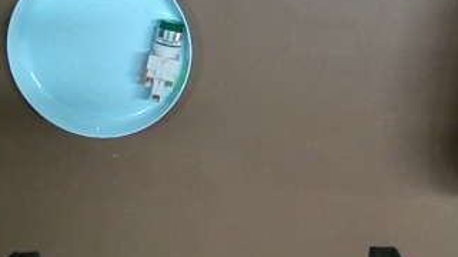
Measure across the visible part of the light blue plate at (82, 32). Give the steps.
Physical size ≈ 18.5 cm
Opposite edges: (7, 48), (190, 48)
Size in pixels = 190 - 7 = 183 px
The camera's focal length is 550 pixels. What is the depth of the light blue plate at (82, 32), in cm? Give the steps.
Depth = focal length × physical size / size in pixels = 550 × 18.5 / 183 = 55.6 cm
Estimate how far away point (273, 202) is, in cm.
61.5
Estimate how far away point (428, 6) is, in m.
0.576
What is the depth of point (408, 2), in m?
0.575
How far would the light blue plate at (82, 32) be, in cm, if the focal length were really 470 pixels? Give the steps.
Depth = focal length × physical size / size in pixels = 470 × 18.5 / 183 = 47.5 cm
